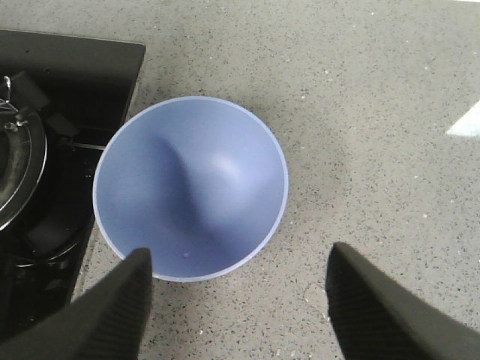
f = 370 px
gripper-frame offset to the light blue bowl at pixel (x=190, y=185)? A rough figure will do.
Left: 5 cm, down: 6 cm and forward: 22 cm.
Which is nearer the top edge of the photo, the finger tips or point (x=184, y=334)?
The finger tips.
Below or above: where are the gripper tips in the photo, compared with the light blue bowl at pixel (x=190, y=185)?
Below.
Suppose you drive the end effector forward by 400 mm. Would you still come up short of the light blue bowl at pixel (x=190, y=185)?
No.
